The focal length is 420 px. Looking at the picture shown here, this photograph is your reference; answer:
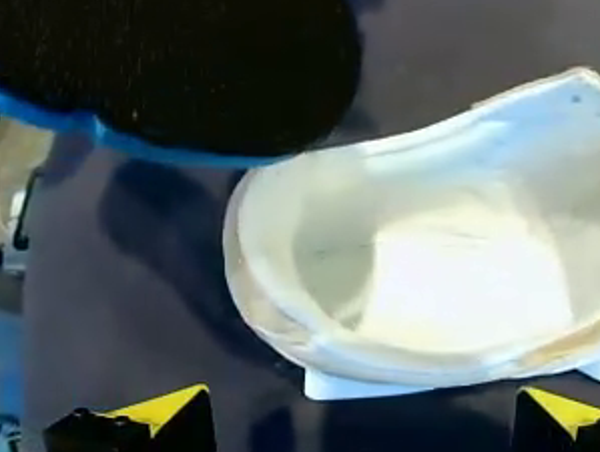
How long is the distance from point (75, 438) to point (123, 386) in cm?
17.0

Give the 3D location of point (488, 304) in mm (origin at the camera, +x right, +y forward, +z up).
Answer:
(85, 176, -36)

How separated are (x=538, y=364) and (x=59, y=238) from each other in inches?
11.66

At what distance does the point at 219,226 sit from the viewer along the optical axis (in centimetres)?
24.2

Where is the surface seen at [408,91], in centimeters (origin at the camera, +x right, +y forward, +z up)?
(6.5, 24.7, 8.4)

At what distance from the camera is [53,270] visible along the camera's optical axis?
26.1 centimetres

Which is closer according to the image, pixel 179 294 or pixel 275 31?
pixel 275 31

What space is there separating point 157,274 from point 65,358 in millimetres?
90

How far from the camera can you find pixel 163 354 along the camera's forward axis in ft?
0.729

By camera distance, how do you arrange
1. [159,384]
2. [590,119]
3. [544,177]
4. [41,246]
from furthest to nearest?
1. [41,246]
2. [159,384]
3. [544,177]
4. [590,119]

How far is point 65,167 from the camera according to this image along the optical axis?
0.958 ft

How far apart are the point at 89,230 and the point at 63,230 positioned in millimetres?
27

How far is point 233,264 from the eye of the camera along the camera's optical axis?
0.343 ft

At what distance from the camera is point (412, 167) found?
14.3 centimetres

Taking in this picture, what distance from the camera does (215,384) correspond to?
0.210 meters

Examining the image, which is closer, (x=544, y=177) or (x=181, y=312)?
(x=544, y=177)

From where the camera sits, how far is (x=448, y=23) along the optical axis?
262mm

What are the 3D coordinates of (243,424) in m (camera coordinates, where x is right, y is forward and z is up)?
(-0.032, 0.199, -0.101)

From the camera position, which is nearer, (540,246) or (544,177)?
(544,177)

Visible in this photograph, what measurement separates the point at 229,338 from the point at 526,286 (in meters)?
0.152

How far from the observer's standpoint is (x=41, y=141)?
4.768 ft

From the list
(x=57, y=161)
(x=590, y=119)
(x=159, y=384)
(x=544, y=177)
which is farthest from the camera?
(x=57, y=161)

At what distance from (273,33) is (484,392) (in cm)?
18.5
